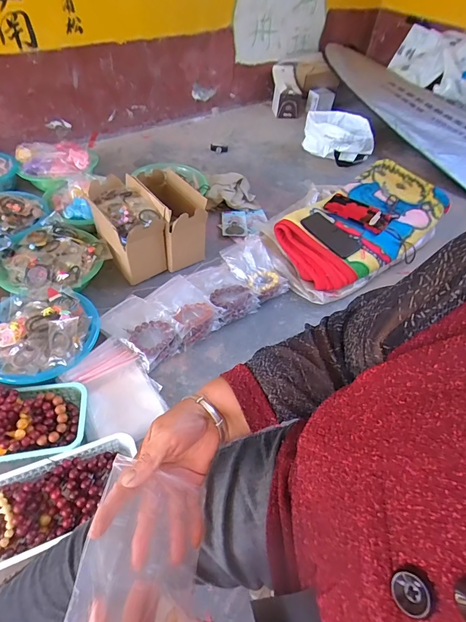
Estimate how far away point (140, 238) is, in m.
0.849
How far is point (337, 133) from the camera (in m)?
1.381
